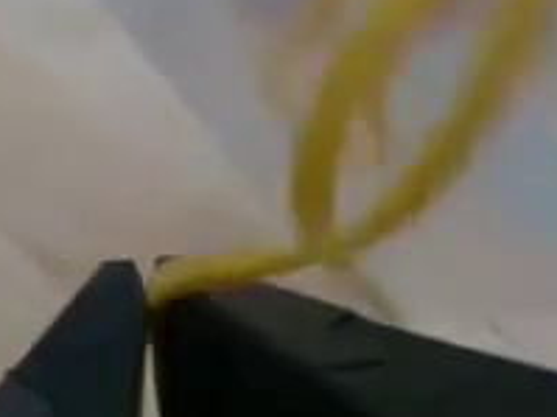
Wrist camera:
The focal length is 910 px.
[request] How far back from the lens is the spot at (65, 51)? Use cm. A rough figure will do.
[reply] Approx. 26 cm
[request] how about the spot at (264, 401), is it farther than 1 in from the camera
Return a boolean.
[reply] True
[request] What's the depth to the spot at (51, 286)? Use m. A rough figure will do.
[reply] Approx. 0.20 m
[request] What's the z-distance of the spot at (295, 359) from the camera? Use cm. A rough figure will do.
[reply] Approx. 7 cm
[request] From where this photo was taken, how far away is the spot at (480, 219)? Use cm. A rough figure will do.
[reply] Approx. 22 cm
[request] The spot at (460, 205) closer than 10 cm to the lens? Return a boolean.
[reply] False
